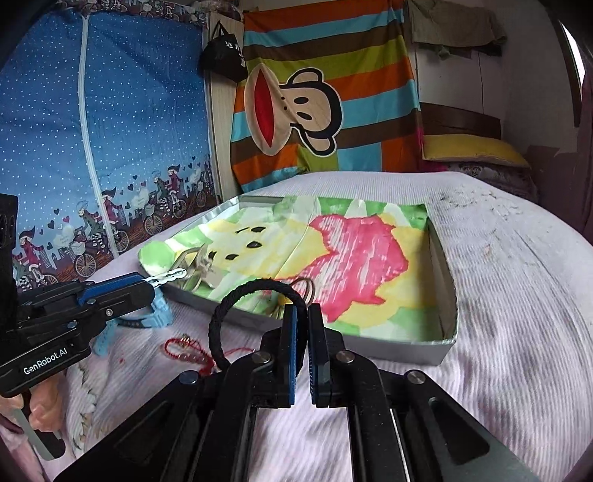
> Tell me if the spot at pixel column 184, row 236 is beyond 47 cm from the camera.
no
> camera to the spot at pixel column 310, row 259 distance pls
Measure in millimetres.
297 mm
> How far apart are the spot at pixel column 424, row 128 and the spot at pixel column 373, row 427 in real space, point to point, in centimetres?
174.8 cm
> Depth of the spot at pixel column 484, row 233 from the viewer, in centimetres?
27.6 cm
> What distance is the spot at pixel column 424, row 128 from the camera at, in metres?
1.311 m
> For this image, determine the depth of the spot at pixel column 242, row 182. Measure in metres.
1.520 m
